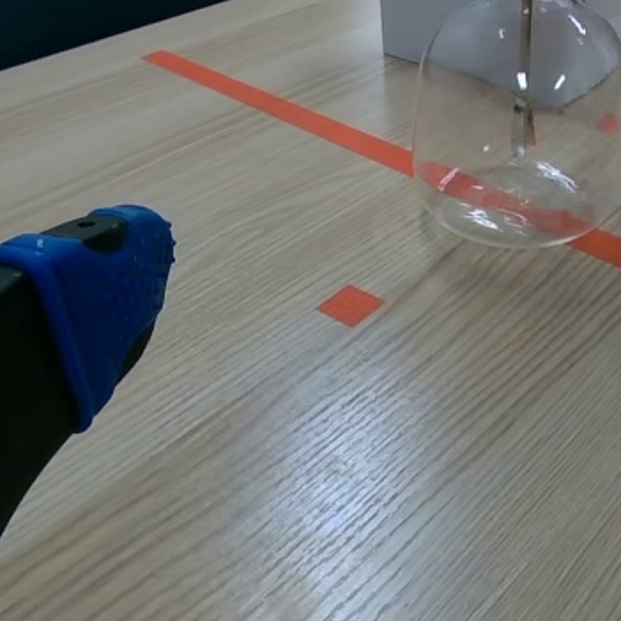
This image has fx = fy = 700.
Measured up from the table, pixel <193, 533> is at 0cm.
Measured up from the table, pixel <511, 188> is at 4cm.
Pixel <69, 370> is 12cm above the table.
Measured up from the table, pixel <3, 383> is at 13cm.
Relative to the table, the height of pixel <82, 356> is 13cm.
